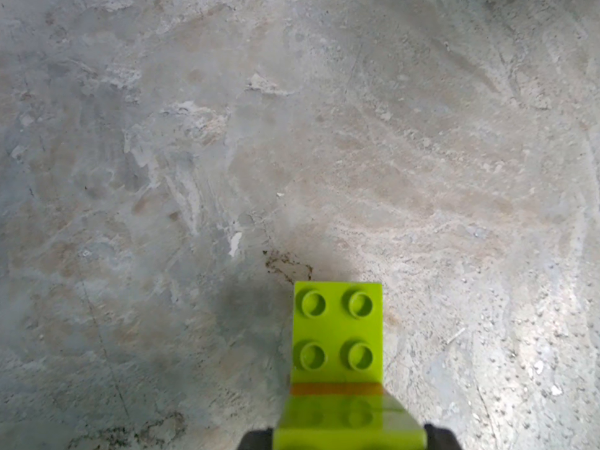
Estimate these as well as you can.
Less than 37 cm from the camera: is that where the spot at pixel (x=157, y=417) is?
yes
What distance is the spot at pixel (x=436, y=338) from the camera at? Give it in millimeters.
197 mm
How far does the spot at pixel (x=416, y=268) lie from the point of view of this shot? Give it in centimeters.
20.4 cm
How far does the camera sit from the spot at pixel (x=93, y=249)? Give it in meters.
0.214 m
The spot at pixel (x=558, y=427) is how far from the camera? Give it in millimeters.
188 mm
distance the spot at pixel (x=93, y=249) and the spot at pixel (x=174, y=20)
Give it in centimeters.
12.1 cm
